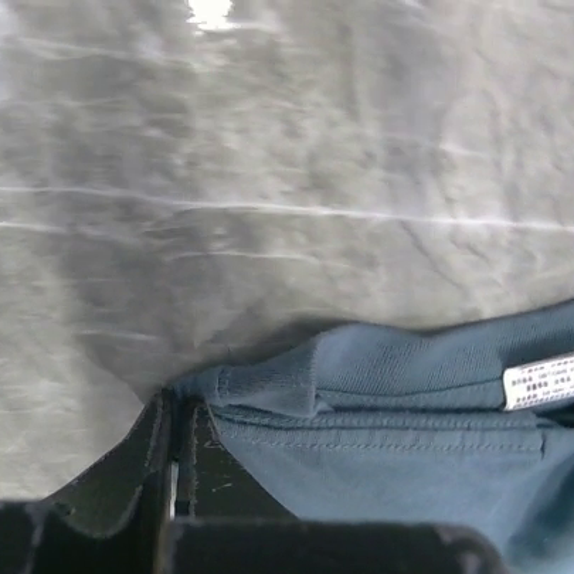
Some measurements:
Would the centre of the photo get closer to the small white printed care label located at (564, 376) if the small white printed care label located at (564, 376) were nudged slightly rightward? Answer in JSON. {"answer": "no"}
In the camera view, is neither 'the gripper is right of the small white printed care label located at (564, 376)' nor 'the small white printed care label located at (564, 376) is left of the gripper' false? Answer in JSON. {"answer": "no"}
